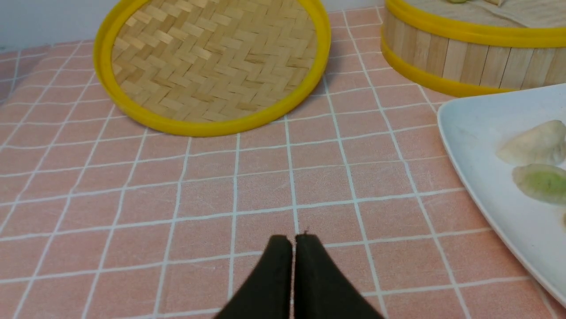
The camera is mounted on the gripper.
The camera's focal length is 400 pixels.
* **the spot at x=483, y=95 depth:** 38.9 cm
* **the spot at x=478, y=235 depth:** 27.8 cm
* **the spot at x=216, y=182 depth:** 34.2 cm
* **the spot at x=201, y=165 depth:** 35.9 cm
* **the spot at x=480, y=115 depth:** 35.3 cm
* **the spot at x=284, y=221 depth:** 30.3 cm
